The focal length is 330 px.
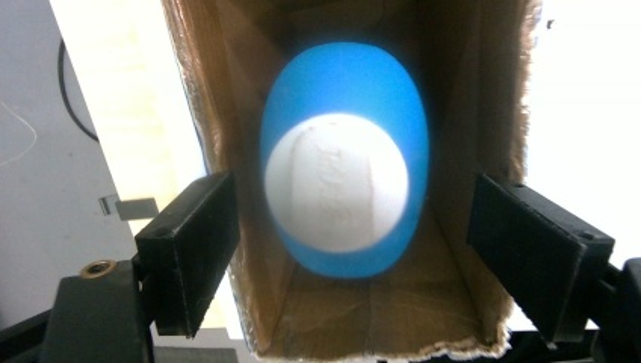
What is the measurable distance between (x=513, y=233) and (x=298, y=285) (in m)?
0.117

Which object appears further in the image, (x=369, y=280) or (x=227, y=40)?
(x=369, y=280)

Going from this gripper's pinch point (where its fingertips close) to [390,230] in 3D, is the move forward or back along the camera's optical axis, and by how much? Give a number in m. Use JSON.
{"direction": "back", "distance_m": 0.037}

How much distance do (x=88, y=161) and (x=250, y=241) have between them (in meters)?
1.240

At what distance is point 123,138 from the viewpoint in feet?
1.021

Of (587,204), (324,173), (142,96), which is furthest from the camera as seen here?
(142,96)

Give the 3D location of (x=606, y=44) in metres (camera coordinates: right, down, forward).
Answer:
(0.195, -0.094, 0.222)

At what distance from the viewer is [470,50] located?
0.125 m

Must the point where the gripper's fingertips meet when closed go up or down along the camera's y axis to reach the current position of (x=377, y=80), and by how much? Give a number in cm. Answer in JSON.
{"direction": "up", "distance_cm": 3.4}

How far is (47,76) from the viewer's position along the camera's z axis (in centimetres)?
102.8

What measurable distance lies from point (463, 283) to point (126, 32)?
1.036 ft

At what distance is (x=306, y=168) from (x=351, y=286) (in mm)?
106

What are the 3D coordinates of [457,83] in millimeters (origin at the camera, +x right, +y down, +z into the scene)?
(61, -44, 146)

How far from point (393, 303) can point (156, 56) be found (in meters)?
0.262

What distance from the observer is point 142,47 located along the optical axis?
0.888 feet

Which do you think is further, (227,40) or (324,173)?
(227,40)

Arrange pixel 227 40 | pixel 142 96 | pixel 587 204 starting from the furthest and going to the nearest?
pixel 142 96 → pixel 587 204 → pixel 227 40

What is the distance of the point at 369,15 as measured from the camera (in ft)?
0.757

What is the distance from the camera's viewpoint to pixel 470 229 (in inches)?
3.78

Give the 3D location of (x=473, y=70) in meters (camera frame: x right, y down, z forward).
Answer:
(0.058, -0.042, 0.124)

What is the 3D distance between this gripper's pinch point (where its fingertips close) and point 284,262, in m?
0.070

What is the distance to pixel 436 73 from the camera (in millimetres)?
185

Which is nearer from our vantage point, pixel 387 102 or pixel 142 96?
pixel 387 102

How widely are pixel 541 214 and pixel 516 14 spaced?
5.4 centimetres

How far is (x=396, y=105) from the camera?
0.085m

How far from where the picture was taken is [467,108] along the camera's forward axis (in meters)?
0.132

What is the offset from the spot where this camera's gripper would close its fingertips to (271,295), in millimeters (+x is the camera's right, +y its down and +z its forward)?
(-32, 44, 35)
